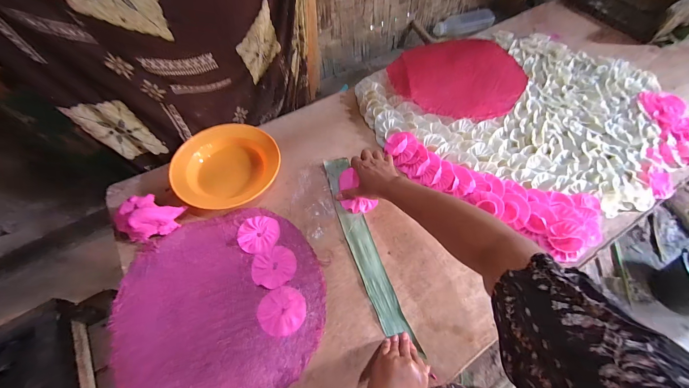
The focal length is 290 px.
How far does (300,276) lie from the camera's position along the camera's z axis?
20.74 inches

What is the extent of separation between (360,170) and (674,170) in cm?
71.1

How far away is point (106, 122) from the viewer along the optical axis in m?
0.528

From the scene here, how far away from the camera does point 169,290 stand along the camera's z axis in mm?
493

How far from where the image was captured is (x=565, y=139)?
2.215 feet

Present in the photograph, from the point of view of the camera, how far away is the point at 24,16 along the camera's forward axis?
37.6cm

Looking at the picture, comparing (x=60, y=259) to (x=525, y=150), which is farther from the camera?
(x=60, y=259)

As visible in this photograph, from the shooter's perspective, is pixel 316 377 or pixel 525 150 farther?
pixel 525 150

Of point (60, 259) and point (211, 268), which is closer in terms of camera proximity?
point (211, 268)

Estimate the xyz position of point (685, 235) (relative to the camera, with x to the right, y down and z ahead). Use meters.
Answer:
(1.861, 0.226, 1.581)

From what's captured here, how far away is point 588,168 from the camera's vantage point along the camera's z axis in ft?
2.069

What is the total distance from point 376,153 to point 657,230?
1.916 metres

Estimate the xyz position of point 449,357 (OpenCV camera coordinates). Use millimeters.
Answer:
(168, 262, 465)

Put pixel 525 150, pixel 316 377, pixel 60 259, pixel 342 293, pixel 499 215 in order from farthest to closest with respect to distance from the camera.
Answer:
pixel 60 259
pixel 525 150
pixel 499 215
pixel 342 293
pixel 316 377

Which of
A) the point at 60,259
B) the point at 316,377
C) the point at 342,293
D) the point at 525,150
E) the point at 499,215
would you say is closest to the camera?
the point at 316,377

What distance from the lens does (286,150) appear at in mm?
684

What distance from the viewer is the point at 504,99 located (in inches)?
27.85

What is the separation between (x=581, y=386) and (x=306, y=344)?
375 millimetres

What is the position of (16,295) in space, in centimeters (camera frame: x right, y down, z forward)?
(-81.3, 25.3, 71.9)

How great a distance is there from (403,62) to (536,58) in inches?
15.27

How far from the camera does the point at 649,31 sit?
2.753ft

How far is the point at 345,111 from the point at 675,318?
6.151 feet

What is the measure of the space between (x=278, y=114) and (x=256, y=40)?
18.8cm
